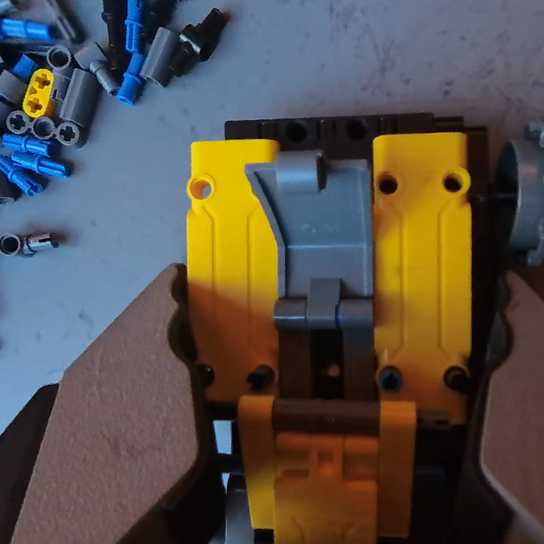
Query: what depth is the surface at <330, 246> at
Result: About 115 millimeters
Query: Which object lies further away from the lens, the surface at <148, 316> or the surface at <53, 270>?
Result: The surface at <53, 270>
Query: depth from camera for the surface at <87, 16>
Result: About 168 millimeters
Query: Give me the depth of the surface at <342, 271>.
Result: About 114 millimeters
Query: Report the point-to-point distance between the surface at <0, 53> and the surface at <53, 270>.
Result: About 67 millimeters
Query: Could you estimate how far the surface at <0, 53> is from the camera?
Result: About 162 millimeters
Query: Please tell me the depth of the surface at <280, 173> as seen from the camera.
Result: About 84 millimeters
